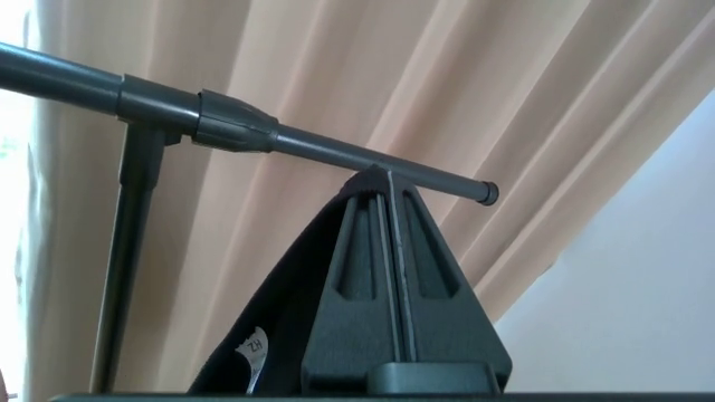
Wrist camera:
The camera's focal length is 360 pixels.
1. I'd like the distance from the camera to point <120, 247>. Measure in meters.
About 0.248 meters.
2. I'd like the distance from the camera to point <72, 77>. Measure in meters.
About 0.179 meters.
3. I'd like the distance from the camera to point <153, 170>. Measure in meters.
About 0.224 meters.
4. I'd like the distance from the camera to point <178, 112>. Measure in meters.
About 0.202 meters.
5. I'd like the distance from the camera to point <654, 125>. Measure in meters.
About 0.588 meters.
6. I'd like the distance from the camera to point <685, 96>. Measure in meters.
About 0.557 meters.
